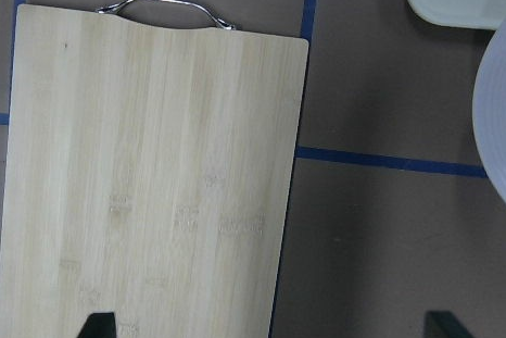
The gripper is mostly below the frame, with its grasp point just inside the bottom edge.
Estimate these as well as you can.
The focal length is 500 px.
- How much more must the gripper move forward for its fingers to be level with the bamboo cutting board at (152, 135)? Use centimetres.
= 27.0
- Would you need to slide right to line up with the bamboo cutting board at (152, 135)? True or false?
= False.
